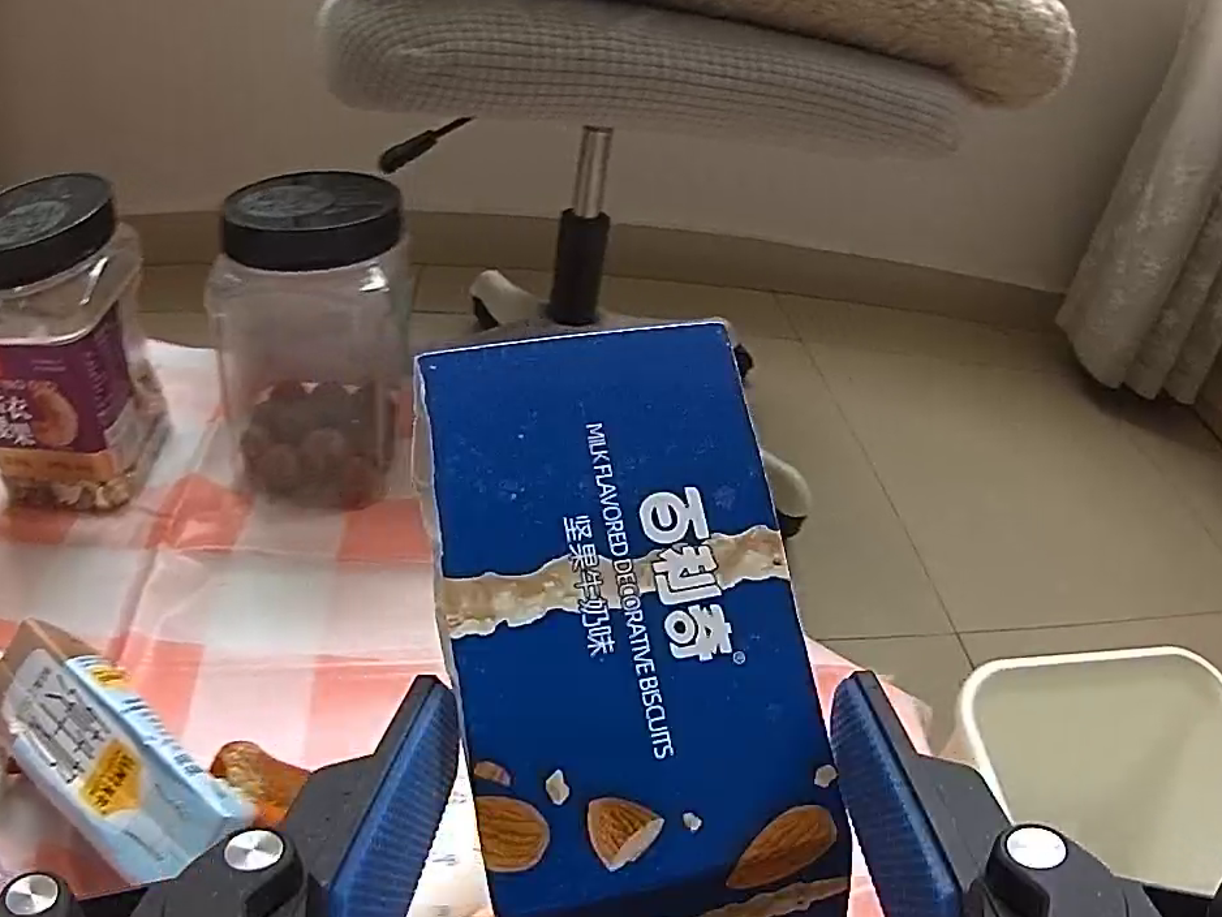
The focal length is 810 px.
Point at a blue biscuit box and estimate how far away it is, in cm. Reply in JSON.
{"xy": [658, 812], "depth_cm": 10.9}
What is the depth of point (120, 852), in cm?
21.4
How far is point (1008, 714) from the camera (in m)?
0.411
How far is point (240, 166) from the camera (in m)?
1.066
